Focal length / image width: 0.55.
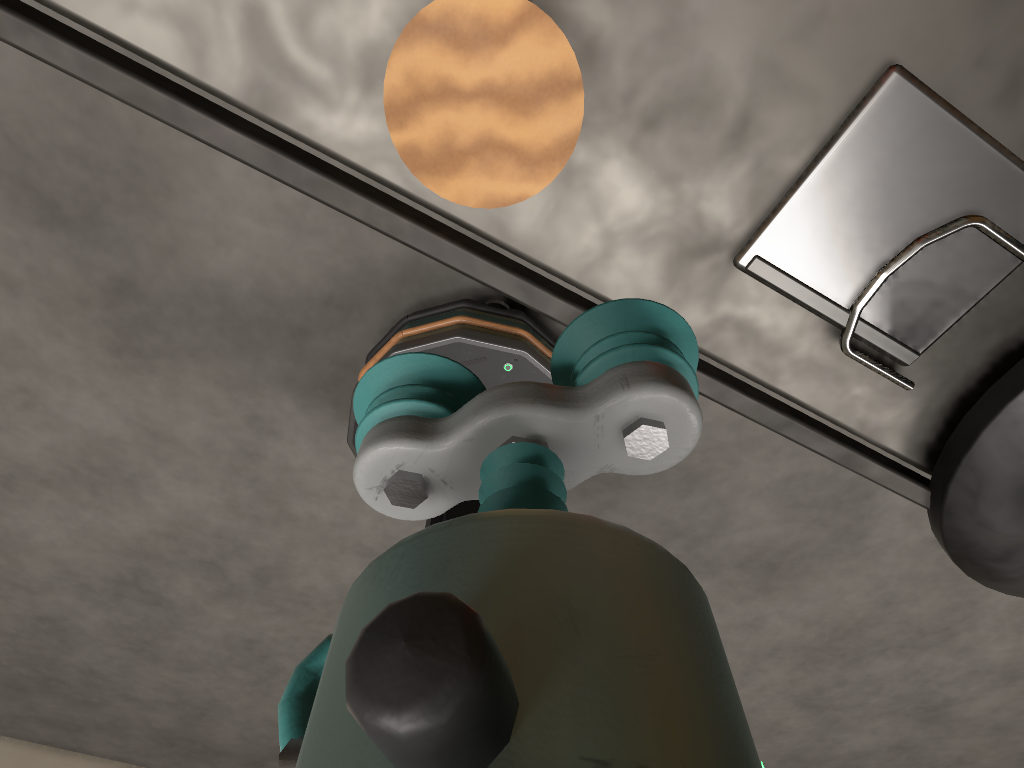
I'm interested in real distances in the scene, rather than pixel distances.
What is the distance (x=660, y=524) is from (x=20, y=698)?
2846 mm

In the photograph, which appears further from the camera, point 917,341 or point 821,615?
point 821,615

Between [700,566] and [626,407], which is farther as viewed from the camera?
[700,566]

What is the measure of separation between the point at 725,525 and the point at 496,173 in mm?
1749

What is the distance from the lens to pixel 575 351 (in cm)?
12.4

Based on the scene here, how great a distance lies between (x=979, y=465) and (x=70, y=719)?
350.4 cm

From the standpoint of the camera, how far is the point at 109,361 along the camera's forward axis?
1549 millimetres

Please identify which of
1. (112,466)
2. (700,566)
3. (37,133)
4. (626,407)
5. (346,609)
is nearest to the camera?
(346,609)

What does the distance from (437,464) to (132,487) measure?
2.081m

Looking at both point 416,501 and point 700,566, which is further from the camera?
point 700,566

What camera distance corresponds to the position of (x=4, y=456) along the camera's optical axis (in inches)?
68.50

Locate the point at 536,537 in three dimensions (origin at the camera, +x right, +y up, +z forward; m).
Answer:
(0.003, -0.017, 0.064)

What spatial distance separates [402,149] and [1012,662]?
308.5cm

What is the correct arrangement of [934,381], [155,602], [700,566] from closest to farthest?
[934,381] → [700,566] → [155,602]

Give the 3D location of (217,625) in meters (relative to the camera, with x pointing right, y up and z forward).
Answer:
(-1.123, -0.921, 2.208)

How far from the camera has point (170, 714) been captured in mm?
2584

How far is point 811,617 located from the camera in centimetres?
214.9

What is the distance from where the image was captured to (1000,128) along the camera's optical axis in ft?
1.486

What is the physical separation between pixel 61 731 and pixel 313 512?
2045 mm

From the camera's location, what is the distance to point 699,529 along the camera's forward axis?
6.205 feet

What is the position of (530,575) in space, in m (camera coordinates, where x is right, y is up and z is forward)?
(0.002, -0.020, 0.060)

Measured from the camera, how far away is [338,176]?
0.456 m

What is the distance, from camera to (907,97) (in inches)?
16.88
